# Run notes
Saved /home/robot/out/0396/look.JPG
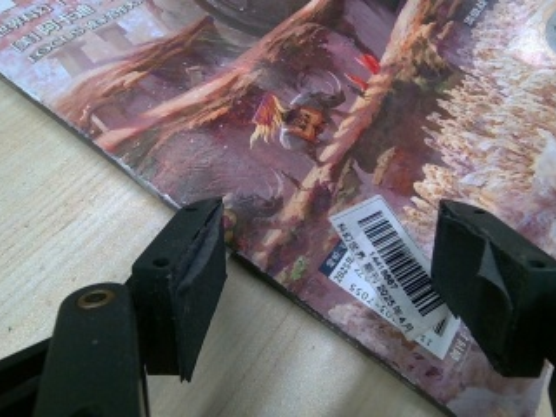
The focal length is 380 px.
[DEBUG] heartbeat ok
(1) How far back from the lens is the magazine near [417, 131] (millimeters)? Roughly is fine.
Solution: 137
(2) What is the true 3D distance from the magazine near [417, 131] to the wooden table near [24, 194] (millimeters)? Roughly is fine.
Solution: 131
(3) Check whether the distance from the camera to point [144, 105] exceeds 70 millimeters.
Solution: Yep
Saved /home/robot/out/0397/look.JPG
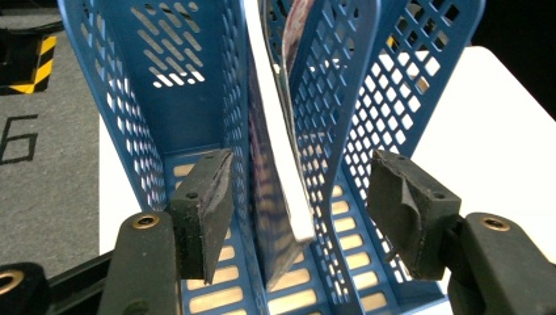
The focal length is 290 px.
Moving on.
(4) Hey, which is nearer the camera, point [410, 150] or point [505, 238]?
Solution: point [505, 238]
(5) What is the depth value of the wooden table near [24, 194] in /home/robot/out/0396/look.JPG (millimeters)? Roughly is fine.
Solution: 115
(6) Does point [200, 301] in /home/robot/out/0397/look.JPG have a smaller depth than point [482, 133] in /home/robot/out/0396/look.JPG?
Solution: Nope
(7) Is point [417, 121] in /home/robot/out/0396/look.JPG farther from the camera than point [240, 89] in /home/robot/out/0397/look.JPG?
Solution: Nope
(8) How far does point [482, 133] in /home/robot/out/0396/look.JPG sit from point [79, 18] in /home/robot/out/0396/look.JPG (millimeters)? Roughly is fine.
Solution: 162
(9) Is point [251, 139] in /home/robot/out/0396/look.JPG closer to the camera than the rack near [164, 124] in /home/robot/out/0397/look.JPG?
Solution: Yep
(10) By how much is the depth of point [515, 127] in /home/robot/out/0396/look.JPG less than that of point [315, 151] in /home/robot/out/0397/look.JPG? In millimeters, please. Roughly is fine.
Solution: 159
